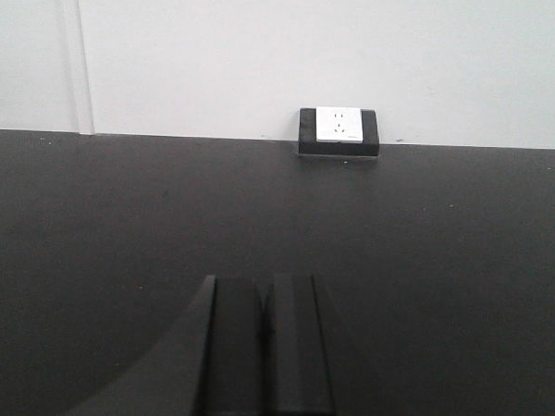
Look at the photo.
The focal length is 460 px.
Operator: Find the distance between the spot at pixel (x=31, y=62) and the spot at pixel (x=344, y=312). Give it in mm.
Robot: 753mm.
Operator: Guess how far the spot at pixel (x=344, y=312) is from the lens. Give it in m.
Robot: 0.408m.
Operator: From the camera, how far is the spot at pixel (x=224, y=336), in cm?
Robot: 9.4cm.
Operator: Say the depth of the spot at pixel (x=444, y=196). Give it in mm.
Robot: 665mm.
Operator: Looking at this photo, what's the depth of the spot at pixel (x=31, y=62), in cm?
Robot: 82.9cm.
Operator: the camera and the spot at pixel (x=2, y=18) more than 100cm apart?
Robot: No.
